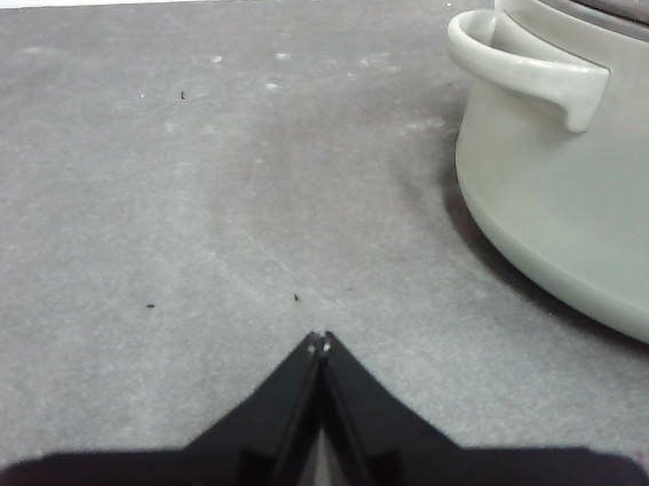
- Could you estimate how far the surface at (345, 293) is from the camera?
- 27 centimetres
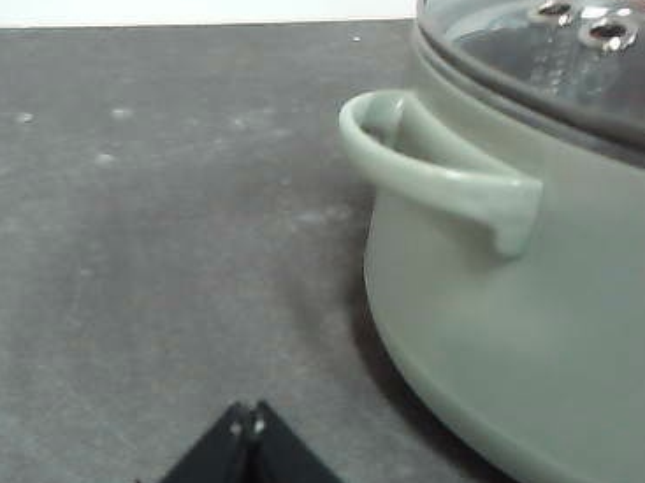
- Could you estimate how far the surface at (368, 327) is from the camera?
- 36 centimetres
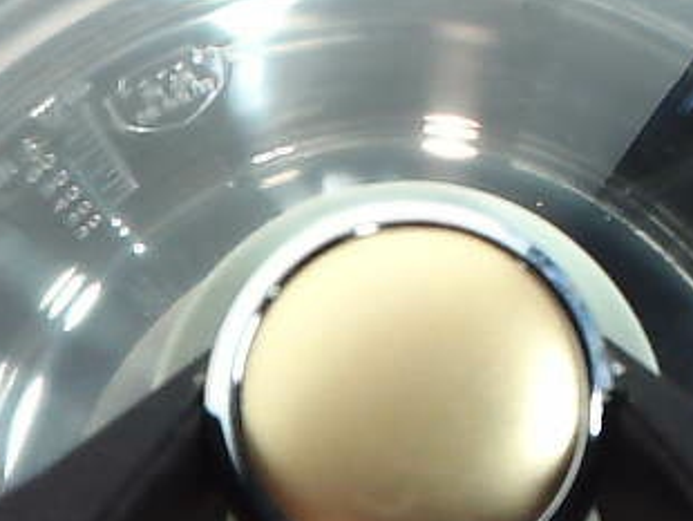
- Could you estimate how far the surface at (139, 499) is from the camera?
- 10 centimetres
